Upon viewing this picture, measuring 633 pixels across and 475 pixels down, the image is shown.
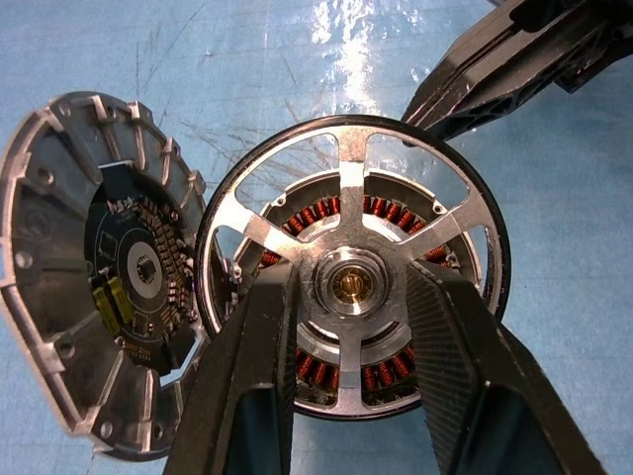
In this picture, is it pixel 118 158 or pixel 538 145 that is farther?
pixel 538 145

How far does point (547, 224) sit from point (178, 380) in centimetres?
16.6

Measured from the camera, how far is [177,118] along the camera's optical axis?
22.8 centimetres

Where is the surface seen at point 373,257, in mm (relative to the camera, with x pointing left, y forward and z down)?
(-16, 104, 5)

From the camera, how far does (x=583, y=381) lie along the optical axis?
0.153m

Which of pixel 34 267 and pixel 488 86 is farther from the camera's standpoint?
pixel 488 86

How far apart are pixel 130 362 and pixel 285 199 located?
10.9cm

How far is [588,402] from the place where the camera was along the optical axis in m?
0.151

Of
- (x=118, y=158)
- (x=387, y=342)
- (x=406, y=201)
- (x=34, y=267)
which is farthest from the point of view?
(x=406, y=201)

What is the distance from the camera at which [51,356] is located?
71 mm

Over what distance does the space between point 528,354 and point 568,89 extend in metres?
0.127

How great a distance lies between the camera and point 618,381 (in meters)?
0.152

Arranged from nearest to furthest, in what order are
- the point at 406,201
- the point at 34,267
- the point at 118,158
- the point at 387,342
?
1. the point at 34,267
2. the point at 118,158
3. the point at 387,342
4. the point at 406,201

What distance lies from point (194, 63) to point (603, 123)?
22.8cm

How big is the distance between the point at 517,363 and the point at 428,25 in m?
0.217

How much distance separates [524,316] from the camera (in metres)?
0.163

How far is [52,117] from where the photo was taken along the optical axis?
0.083m

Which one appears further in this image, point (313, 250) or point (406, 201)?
point (406, 201)

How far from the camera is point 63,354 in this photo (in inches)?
2.88

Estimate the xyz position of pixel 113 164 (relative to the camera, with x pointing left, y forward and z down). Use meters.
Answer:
(0.052, 0.101, -0.019)

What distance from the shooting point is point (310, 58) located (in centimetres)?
22.7

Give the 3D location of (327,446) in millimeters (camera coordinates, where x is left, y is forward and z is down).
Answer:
(-6, 149, 81)

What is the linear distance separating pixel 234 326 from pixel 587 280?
0.159 meters
